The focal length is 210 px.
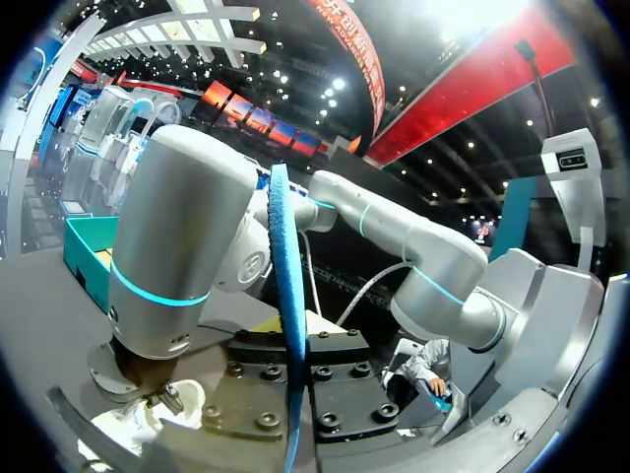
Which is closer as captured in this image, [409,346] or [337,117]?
[409,346]

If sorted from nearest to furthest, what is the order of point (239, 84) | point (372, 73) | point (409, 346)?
point (409, 346) → point (372, 73) → point (239, 84)

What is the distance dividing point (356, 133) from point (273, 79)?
3047 mm

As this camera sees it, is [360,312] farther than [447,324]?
Yes

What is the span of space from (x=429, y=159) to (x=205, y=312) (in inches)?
252.54

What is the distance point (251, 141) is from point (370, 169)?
5.23 metres

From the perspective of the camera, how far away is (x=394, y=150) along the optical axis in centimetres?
497.9

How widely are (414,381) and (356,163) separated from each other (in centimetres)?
217.4

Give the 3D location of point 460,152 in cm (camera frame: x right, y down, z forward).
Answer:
(395.3, -216.6, 401.4)

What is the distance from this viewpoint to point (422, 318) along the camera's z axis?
275 millimetres

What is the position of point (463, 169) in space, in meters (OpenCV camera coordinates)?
(4.402, -1.864, 4.481)

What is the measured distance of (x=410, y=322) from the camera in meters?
0.29

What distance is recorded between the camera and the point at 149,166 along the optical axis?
95mm

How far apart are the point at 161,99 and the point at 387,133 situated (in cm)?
628.6

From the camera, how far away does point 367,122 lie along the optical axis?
15.790ft

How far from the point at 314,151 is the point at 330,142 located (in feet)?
2.04

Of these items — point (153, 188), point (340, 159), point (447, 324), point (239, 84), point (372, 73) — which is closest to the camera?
point (153, 188)

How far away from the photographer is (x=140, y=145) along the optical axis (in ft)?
11.78

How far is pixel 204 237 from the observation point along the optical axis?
0.12 meters

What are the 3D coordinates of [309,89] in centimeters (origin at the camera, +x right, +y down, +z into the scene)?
(5.0, -403.0, 471.4)

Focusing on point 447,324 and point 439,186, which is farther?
point 439,186

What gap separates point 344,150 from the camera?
2233 millimetres

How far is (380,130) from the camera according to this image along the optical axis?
4819 millimetres
